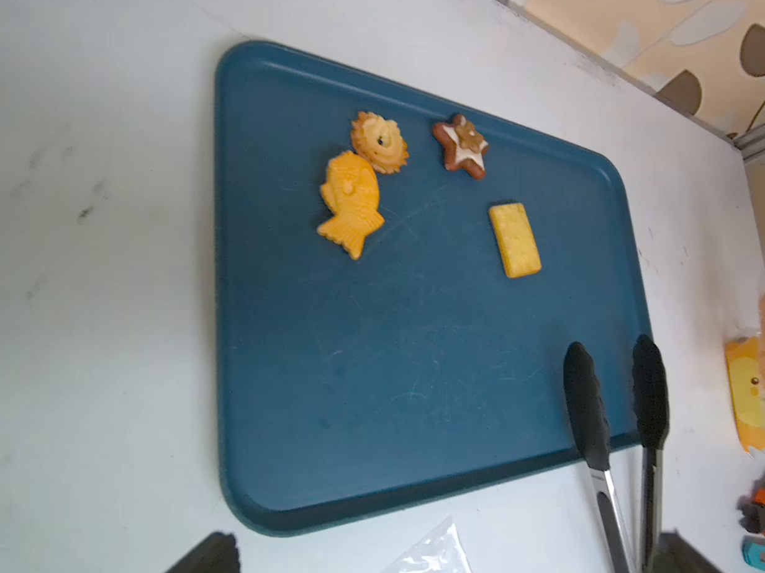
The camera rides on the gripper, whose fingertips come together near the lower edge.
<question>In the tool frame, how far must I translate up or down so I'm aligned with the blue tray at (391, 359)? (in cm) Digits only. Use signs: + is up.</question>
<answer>-5.4</answer>
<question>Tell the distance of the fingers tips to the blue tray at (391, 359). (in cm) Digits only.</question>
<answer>17.5</answer>
